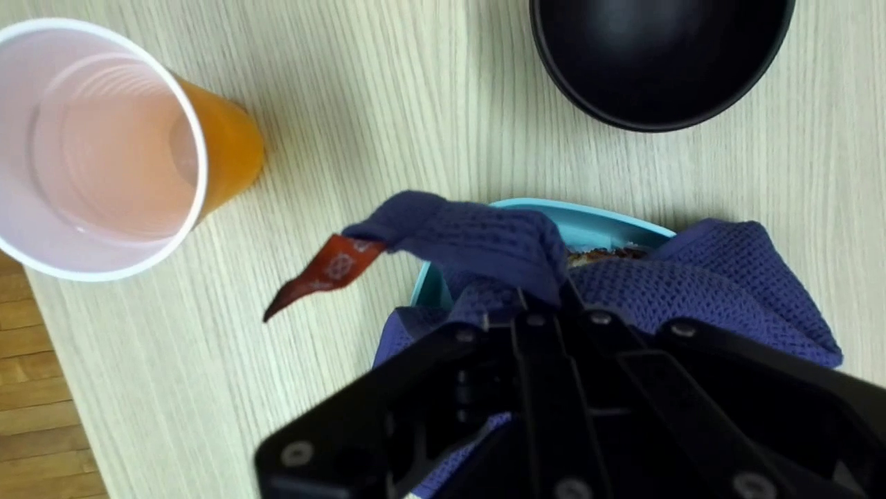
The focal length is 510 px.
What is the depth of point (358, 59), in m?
0.290
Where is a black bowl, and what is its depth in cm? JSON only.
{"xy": [653, 61], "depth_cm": 28.7}
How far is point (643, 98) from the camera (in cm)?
26.7
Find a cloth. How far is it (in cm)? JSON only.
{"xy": [487, 251], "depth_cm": 15.3}
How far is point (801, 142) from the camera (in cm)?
30.8
